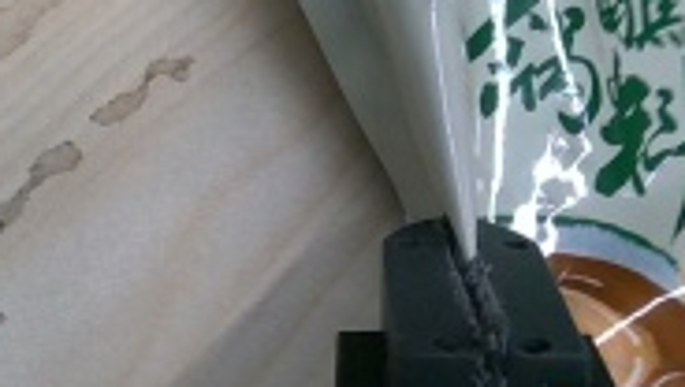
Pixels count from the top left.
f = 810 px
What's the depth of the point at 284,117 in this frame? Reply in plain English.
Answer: Its depth is about 13.5 cm.
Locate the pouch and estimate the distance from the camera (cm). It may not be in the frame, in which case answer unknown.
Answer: 638,165, 11.7 cm
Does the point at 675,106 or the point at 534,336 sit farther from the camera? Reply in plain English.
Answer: I'd go with the point at 675,106.
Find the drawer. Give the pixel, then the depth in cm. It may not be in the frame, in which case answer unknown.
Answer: unknown
